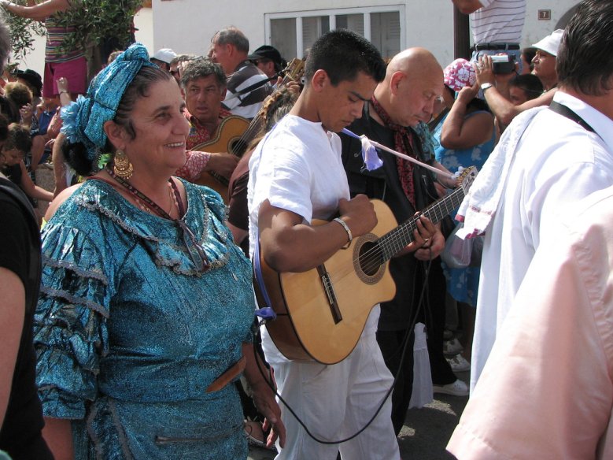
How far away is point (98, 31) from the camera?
6571 mm

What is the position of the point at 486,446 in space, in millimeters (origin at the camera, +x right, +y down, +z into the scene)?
(320, 384, 1219)

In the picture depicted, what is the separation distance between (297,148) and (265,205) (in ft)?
0.95

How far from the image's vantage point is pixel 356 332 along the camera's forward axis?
2.94m

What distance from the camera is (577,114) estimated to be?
2039 millimetres

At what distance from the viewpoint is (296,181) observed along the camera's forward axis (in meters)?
2.57

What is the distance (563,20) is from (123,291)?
8.97 m

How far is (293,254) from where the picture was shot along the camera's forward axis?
2.53m

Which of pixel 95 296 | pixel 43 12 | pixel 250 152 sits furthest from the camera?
pixel 43 12

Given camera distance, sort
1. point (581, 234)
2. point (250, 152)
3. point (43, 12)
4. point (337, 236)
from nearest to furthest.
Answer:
point (581, 234) < point (337, 236) < point (250, 152) < point (43, 12)

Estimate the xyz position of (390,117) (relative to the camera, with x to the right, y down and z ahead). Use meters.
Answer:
(0.44, -0.59, 3.61)

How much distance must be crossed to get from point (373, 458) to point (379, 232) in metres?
1.04

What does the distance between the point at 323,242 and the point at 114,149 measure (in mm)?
870

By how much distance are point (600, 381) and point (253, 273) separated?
1.75 metres

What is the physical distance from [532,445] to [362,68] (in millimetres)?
1999

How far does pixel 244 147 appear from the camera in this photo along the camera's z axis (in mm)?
4492

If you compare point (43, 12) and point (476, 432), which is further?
point (43, 12)

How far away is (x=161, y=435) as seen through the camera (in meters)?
1.97

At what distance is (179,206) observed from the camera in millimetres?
2260

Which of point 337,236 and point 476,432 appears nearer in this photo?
point 476,432

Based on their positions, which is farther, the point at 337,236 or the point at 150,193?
the point at 337,236

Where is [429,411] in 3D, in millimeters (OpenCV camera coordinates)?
(798, 1179, 4460)

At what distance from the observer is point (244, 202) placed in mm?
3465
